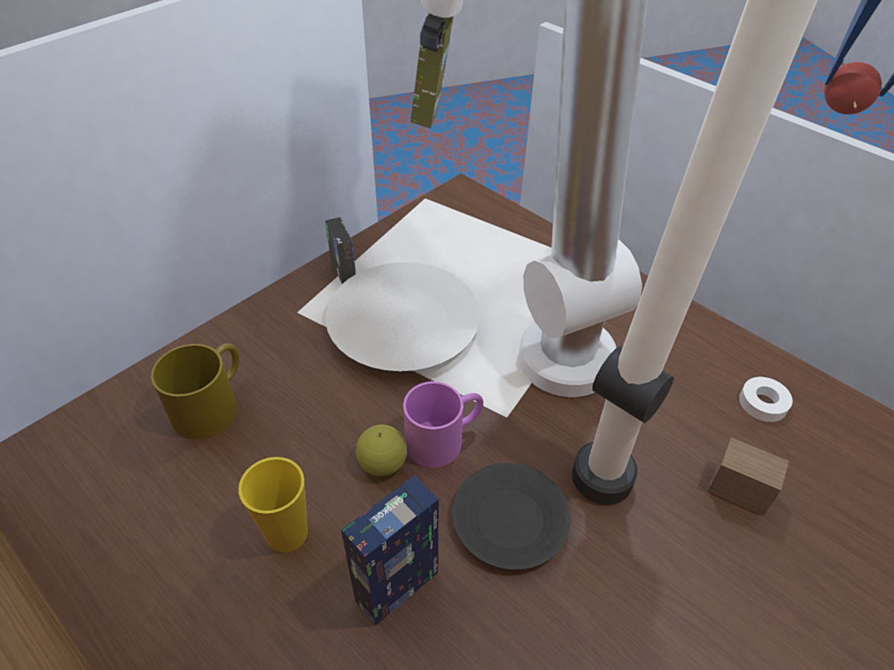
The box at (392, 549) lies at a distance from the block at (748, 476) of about 0.446 metres.
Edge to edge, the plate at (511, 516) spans 0.143 metres.
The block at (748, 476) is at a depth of 0.842 metres.
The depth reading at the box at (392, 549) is 0.687 metres.
